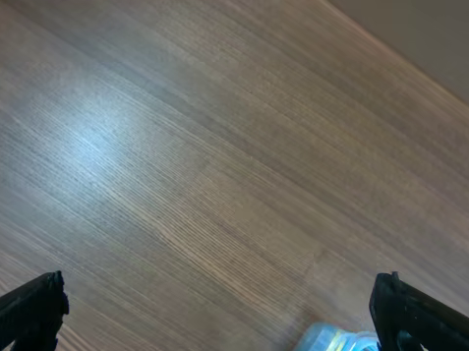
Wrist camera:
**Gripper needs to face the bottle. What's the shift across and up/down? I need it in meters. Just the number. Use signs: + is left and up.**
-0.114, -0.231

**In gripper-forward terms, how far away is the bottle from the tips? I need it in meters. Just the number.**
0.157

